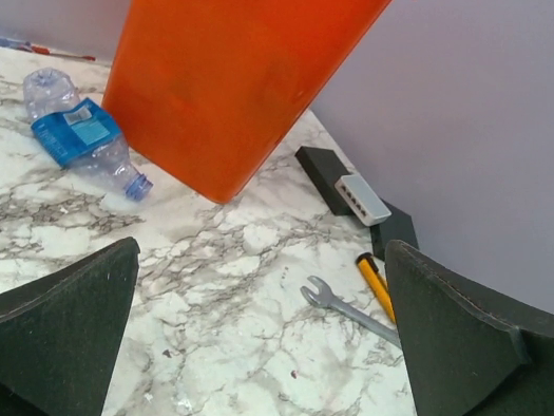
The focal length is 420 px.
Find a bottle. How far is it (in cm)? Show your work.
Pixel: (101, 161)
Endpoints: (24, 81), (143, 197)
Size in pixels = √((143 − 24)² + (197 − 81)²) = 166 px
Real size ≈ 20.3 cm
Depth = focal length × real size / size in pixels = 420 × 20.3 / 166 = 51.4 cm
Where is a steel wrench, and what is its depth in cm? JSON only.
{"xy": [324, 300], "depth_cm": 58.6}
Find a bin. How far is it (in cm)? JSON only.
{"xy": [240, 27], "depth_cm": 45.5}
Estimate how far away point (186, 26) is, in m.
0.472
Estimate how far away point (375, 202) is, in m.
0.779
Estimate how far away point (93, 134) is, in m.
0.523
